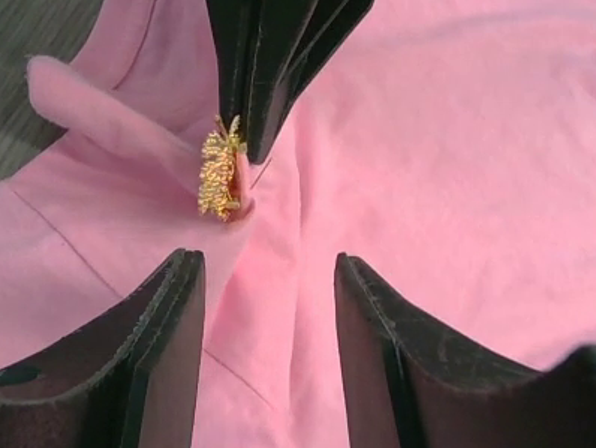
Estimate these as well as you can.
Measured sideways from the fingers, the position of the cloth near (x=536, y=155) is 161 mm right.
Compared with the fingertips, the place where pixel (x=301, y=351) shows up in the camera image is lower.
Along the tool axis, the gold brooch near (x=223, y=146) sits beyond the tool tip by 62 mm.
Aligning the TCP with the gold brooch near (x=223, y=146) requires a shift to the left.
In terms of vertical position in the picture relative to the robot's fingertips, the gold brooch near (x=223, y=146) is further up.
